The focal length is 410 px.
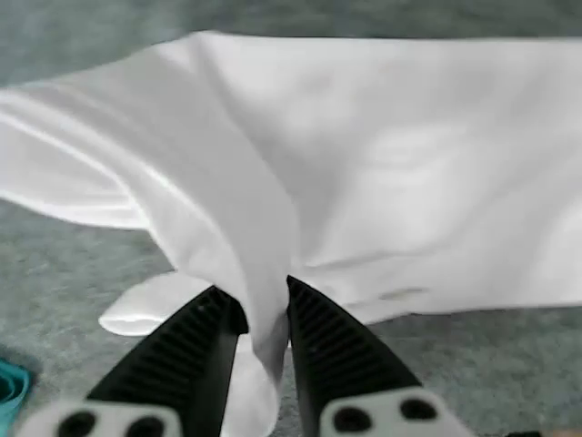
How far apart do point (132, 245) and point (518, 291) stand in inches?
7.34

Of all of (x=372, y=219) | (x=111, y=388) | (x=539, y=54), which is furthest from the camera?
(x=372, y=219)

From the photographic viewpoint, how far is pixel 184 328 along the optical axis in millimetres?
102

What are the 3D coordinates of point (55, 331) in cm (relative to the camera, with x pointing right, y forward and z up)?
(-12.5, 23.1, -6.5)

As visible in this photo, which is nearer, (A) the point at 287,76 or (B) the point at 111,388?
(B) the point at 111,388

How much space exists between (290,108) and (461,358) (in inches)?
6.87

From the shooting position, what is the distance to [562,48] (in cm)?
15.1

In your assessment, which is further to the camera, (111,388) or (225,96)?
(225,96)

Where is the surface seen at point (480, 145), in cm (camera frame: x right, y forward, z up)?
(8.0, 16.6, 2.8)

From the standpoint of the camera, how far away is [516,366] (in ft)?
0.784

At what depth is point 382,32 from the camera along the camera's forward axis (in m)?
0.157

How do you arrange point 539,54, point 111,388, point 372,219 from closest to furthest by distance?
point 111,388 < point 539,54 < point 372,219

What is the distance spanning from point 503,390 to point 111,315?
23.1 centimetres

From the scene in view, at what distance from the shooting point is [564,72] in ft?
0.493

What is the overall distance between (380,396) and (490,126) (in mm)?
127

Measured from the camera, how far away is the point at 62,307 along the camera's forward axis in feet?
0.732

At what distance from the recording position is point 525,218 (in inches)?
7.05

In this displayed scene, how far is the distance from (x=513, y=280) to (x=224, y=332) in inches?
5.99

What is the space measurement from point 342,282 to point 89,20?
0.492 feet

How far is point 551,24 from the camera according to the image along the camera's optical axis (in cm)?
15.4

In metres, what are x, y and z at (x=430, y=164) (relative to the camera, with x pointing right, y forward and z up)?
(0.062, 0.171, 0.020)

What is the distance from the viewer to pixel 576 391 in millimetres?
248
